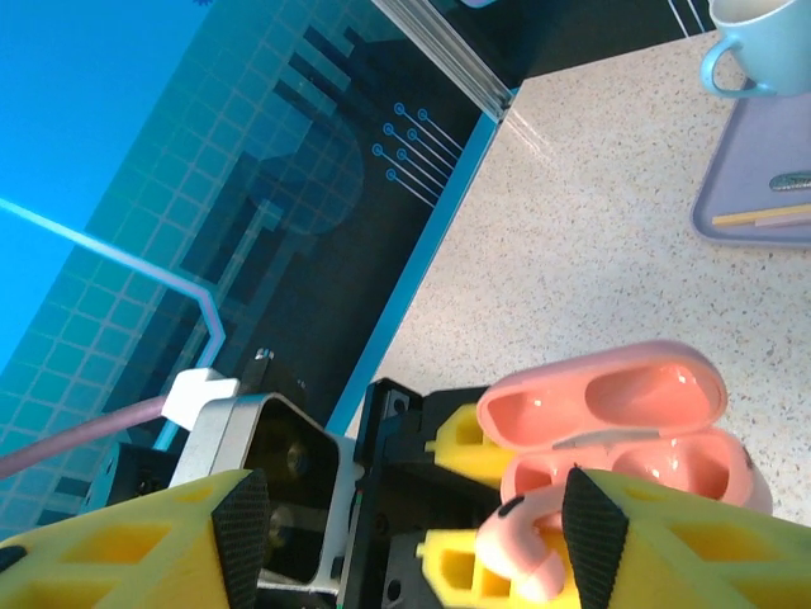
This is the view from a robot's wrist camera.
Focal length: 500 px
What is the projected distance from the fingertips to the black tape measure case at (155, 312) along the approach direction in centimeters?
There isn't a black tape measure case in this view.
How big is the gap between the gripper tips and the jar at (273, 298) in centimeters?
I can't tell, because I don't see any jar.
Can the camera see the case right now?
Yes
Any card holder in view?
No
